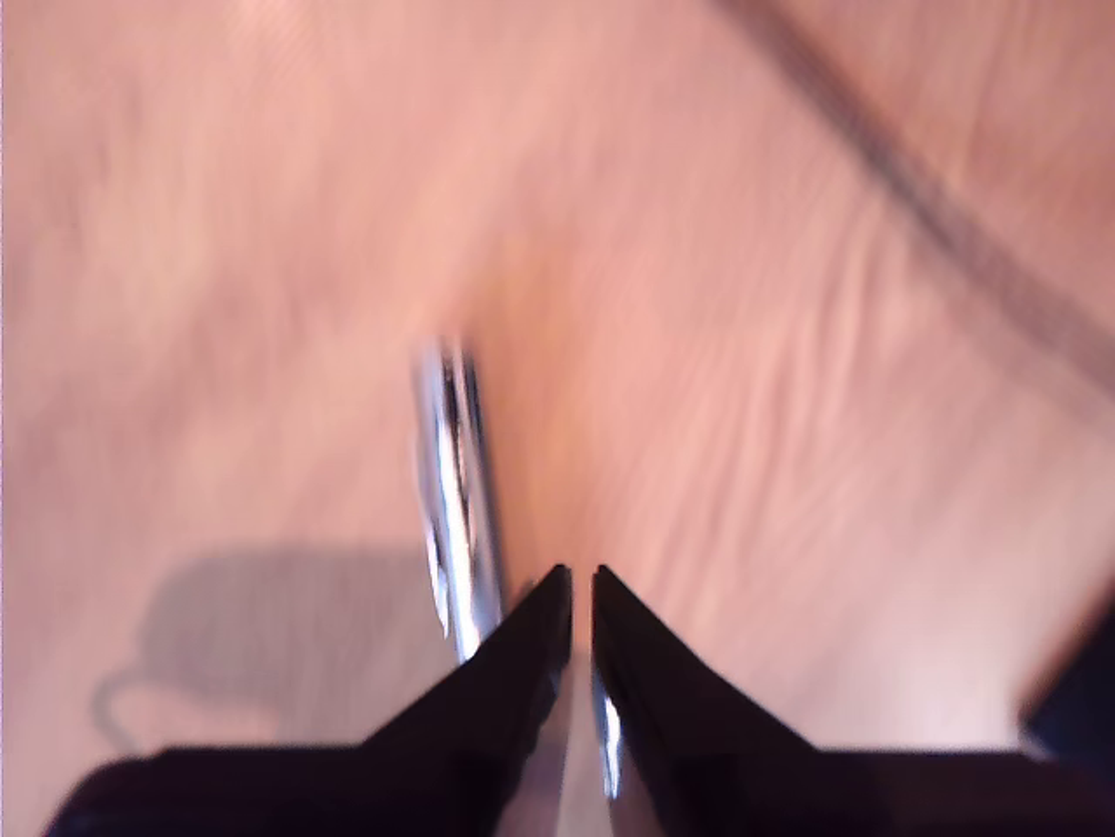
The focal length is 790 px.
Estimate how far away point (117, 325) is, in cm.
17.7
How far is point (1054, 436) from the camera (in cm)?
26.4
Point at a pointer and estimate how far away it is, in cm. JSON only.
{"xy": [457, 506], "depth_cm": 20.7}
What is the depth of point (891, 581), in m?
0.255
